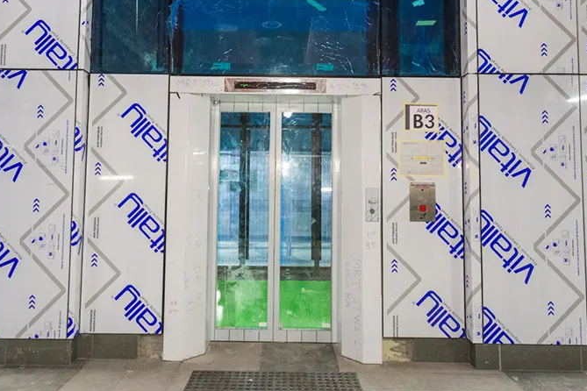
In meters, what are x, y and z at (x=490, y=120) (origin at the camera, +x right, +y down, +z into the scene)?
(1.80, -0.69, 4.16)

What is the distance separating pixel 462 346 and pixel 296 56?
10.1ft

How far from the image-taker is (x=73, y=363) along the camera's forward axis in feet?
13.6

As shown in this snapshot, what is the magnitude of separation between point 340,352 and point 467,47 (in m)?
3.09

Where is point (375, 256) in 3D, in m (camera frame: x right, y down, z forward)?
(0.74, 0.54, 4.27)

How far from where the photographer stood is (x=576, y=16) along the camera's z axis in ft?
13.5

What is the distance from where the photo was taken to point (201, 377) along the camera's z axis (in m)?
3.95

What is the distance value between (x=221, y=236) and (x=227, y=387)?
156cm

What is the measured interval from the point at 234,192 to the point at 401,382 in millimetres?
2352

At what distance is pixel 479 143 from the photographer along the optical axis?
417 cm

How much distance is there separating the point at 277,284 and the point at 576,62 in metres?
3.52

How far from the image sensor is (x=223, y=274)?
16.0 ft

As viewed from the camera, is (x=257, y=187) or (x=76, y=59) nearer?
(x=76, y=59)

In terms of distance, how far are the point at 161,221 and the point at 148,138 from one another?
786 millimetres

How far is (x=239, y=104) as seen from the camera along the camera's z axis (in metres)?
4.73

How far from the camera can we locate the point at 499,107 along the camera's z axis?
4.15 meters

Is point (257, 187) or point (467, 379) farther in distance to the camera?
point (257, 187)

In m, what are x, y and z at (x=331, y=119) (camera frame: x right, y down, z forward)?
(0.39, -0.80, 4.74)

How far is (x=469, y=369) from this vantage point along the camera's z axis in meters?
4.21

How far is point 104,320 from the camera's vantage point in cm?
426
